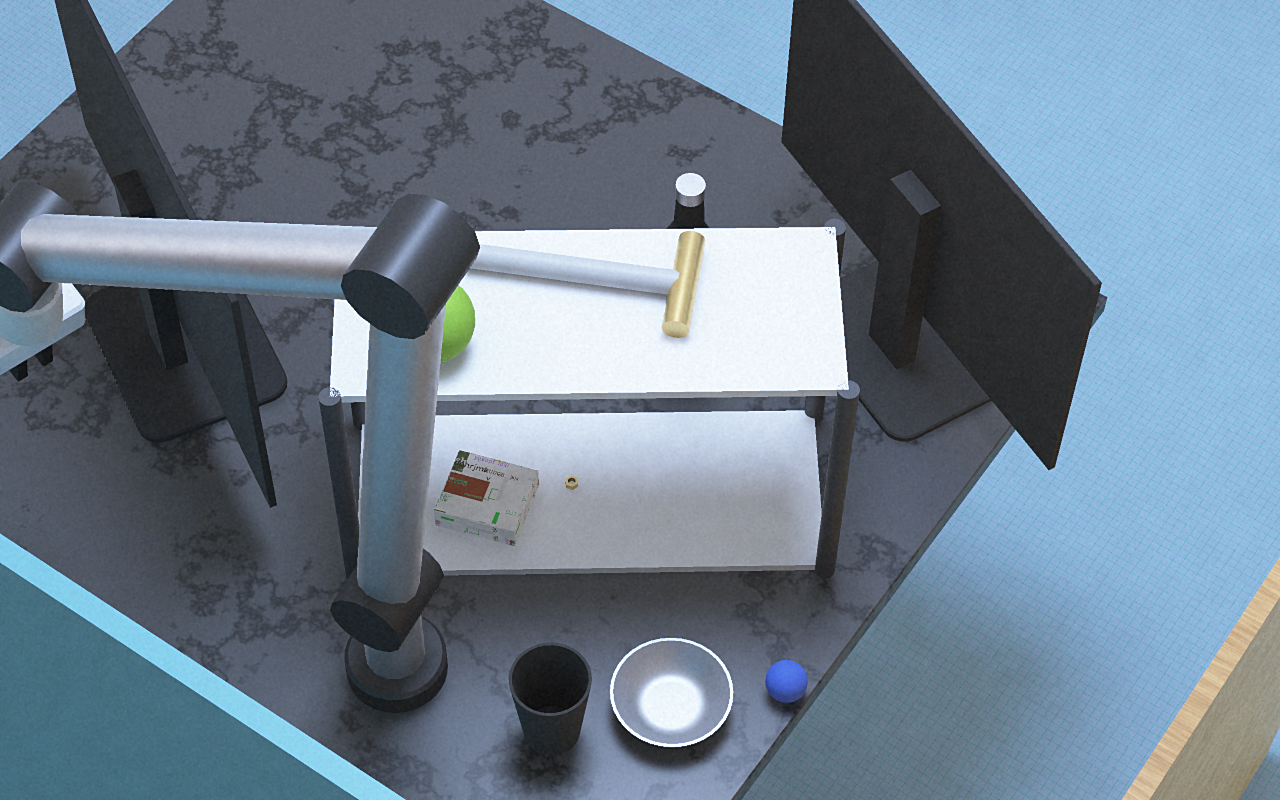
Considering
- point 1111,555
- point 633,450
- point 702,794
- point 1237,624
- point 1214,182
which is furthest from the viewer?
point 1214,182

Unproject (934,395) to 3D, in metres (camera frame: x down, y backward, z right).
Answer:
(-0.005, -2.893, 0.320)

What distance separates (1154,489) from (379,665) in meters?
1.452

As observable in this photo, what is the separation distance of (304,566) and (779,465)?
1.684ft

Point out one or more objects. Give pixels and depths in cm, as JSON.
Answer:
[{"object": "hammer", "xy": [614, 274], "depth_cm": 255.2}, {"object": "monitor", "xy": [936, 243], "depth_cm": 274.9}]

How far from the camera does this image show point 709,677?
105.81 inches

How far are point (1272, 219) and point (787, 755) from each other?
3.848ft

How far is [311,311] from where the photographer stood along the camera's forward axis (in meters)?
2.961

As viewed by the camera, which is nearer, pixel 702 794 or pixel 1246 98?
pixel 702 794

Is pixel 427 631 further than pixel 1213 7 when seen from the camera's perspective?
No

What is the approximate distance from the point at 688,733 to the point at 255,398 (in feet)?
1.786

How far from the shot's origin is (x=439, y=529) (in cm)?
278.9

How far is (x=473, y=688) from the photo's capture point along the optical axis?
269.3cm

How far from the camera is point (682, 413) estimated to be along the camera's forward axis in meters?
2.876

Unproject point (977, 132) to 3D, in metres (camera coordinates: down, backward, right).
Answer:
(-0.410, -4.075, 0.517)

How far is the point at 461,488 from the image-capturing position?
278.3 cm

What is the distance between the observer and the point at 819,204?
3056 mm

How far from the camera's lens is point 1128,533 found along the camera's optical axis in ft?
12.031
